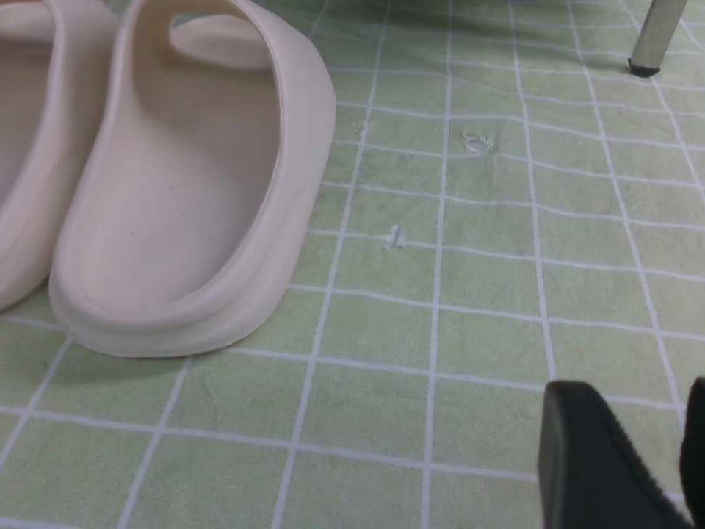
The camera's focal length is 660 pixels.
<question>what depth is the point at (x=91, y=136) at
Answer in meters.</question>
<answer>About 0.321 metres</answer>
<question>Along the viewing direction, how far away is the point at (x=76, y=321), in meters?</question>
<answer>About 0.270 metres</answer>
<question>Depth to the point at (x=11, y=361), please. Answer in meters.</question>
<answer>About 0.284 metres</answer>
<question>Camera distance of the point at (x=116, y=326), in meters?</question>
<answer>About 0.260 metres</answer>
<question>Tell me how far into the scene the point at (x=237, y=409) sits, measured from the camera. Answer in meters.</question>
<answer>About 0.264 metres</answer>
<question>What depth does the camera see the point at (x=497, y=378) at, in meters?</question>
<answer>About 0.275 metres</answer>
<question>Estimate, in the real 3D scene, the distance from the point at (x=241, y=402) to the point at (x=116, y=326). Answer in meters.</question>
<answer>About 0.056 metres</answer>
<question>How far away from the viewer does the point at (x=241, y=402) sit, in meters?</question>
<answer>About 0.266 metres</answer>
